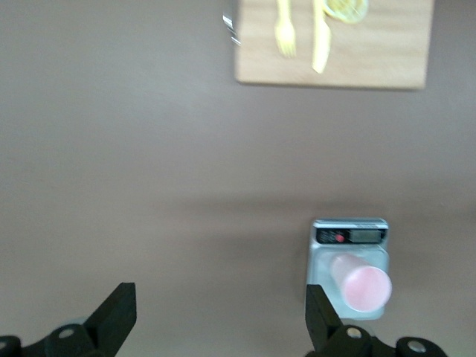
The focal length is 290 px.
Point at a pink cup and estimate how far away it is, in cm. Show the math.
Position in the image: (362, 287)
Edge pixels: (346, 304), (369, 264)
Apparent span = sqrt((369 - 346)**2 + (304 - 264)**2) = 46 px
Real span ~ 7.4 cm
Distance from the camera = focal length * real span / apparent span = 290 * 7.4 / 46 = 46.7 cm
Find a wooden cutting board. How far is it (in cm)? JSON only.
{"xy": [386, 59], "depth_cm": 49.5}
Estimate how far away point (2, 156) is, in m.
0.485
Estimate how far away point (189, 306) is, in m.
0.560
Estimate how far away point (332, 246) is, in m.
0.534
